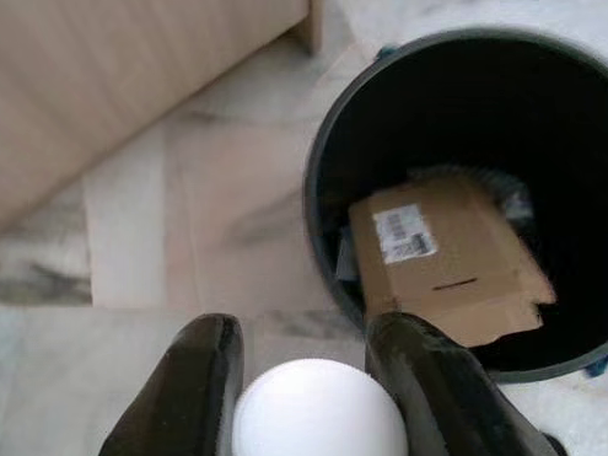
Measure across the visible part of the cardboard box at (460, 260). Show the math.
Actual size ≈ 15.8 cm
Endpoints: (362, 280), (527, 248)
Size in pixels = sqrt((527 - 362)^2 + (280 - 248)^2) = 168 px
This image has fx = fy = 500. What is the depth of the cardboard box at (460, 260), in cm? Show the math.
Depth = focal length * actual size / size in pixels = 500 * 15.8 / 168 = 47.0 cm
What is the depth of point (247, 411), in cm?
7.7
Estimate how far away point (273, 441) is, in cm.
7.4
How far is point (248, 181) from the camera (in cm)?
73.3
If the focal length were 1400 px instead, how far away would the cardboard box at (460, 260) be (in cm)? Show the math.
Depth = focal length * actual size / size in pixels = 1400 * 15.8 / 168 = 131.7 cm
